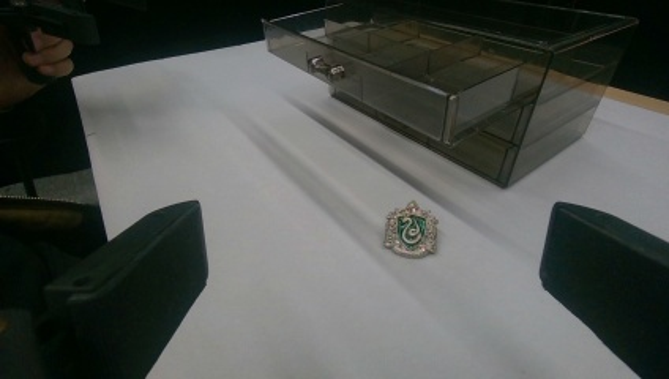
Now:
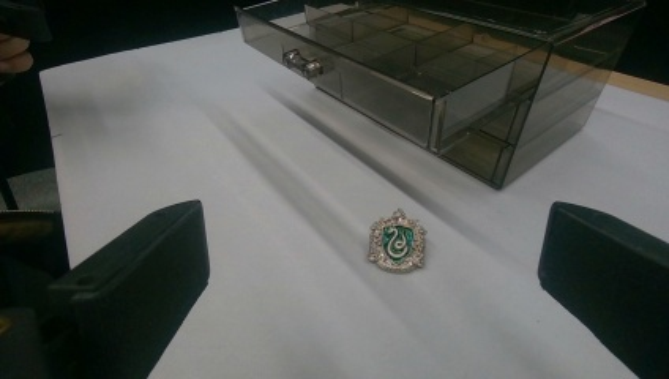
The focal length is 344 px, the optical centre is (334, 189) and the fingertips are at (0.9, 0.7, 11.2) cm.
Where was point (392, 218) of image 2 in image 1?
[406, 208]
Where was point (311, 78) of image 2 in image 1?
[334, 81]
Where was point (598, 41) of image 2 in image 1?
[595, 55]
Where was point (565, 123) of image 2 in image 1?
[566, 130]
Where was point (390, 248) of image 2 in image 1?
[405, 235]
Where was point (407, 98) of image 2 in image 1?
[421, 99]
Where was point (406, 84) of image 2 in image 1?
[423, 83]
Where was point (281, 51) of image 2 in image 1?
[305, 58]
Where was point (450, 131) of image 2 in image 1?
[461, 128]
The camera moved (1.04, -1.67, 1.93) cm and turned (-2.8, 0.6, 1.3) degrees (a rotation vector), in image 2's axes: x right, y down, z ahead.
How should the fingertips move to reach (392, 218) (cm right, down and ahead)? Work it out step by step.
Match in image 1: (406, 208)
Lens distortion: small
With the camera's turn undone = (406, 208) rotated by (2.8, -0.6, -1.3) degrees = (402, 190)
Disparity in y = 190 - 218 = -28 px
Pixels from centre = 190 - 189 = 1 px
Depth = (focal length · move down - pixels from centre · move ahead) / disparity = (344 · (-1.67) - 1 · 1.93) / (-28) = (-574.48 - 1.93) / (-28) = -576.41 / (-28) = 20.6 cm
Right of the camera = (x - centre x) · depth / focal length = (392 - 334) · 20.6 / 344 = 3.5 cm
Down from the camera = (y - centre y) · depth / focal length = (218 - 189) · 20.6 / 344 = 1.7 cm
From the fingertips = (right, down, depth) - fingertips = (3.5, 1.7, 20.6) - (0.9, 0.7, 11.2) = (2.6, 1.0, 9.4) cm
Between the fingers? no
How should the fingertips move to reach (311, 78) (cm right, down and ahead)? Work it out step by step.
Match in image 1: (334, 81)
Lens distortion: small
With the camera's turn undone = (334, 81) rotated by (2.8, -0.6, -1.3) degrees = (328, 62)
Disparity in x = 328 - 311 = 17 px
Pixels from centre = 328 - 334 = -6 px
Depth = (focal length · move right - pixels from centre · move ahead) / disparity = (344 · 1.04 - (-6) · 1.93) / 17 = (357.76 - (-11.58)) / 17 = 369.34 / 17 = 21.7 cm
Right of the camera = (x - centre x) · depth / focal length = (311 - 334) · 21.7 / 344 = -1.5 cm
Down from the camera = (y - centre y) · depth / focal length = (78 - 189) · 21.7 / 344 = -7.0 cm
From the fingertips = (right, down, depth) - fingertips = (-1.5, -7.0, 21.7) - (0.9, 0.7, 11.2) = (-2.4, -7.7, 10.5) cm
Between the fingers? no
